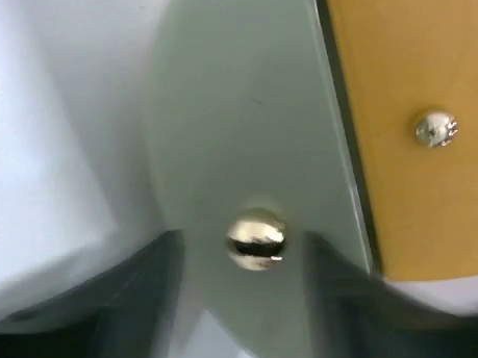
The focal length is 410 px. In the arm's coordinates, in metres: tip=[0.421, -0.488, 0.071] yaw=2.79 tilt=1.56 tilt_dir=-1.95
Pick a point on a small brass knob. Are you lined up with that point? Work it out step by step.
Small brass knob: at (255, 239)
Spot straight below the gripper: (238, 240)
Error right in the image ~ -0.002 m
Error up in the image ~ -0.003 m
Image right, in the arm's axes = (cos(yaw), sin(yaw)) = (cos(2.79), sin(2.79)) = (-0.939, 0.344)
Image up, in the arm's axes = (-sin(yaw), cos(yaw)) = (-0.344, -0.939)
Move = error right * image right + error up * image up = -0.002 * (-0.939, 0.344) + (-0.003) * (-0.344, -0.939) = (0.003, 0.002) m
Goal = tip + move = (0.421, -0.488) + (0.003, 0.002) = (0.424, -0.486) m
Length of the move = sqrt(0.003**2 + 0.002**2) = 0.004 m
Lined up (within 0.02 m)? 0.004 < 0.02, so yes
